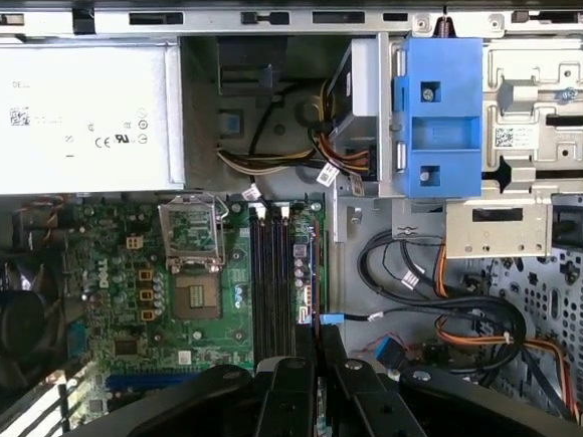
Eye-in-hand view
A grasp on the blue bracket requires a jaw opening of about 45 millimetres.
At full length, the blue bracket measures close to 81 millimetres.
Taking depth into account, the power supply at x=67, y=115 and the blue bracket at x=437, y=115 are 195 millimetres apart.
